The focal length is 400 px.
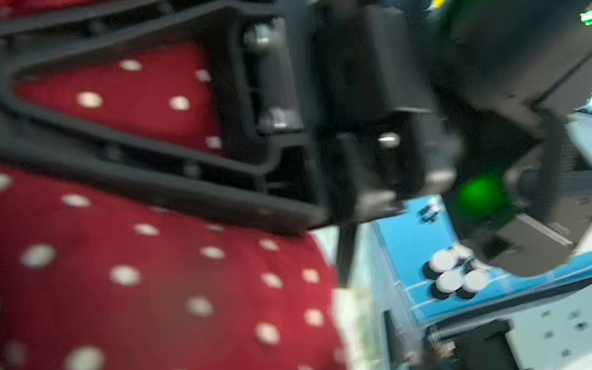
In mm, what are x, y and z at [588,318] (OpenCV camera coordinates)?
(267, 113, 371)

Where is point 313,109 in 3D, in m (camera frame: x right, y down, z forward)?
(0.005, -0.020, 0.109)

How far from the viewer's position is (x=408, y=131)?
0.107 meters

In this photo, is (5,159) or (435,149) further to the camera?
(435,149)

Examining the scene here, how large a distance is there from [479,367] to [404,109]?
413 millimetres

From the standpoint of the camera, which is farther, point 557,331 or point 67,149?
point 557,331

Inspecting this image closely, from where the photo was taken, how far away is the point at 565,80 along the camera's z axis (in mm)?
147

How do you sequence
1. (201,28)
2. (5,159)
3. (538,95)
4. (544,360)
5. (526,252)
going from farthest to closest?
(544,360) → (526,252) → (538,95) → (201,28) → (5,159)

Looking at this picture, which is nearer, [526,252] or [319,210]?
[319,210]

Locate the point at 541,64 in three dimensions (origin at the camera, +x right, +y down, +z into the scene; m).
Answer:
(0.090, -0.042, 0.143)

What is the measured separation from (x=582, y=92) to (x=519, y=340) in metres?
0.332

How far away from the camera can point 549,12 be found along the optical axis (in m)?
0.135

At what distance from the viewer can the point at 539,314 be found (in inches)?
16.14

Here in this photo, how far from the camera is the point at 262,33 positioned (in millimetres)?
102

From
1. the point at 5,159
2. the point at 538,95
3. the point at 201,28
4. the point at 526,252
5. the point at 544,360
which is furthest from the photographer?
the point at 544,360

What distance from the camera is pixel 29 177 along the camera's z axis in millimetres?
71

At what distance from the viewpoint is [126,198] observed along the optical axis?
0.080 meters

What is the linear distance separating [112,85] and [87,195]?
2.5 cm

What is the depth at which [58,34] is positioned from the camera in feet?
0.253

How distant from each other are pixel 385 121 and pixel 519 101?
77mm

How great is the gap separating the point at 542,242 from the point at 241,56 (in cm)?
16.5

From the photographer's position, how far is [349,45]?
0.112m
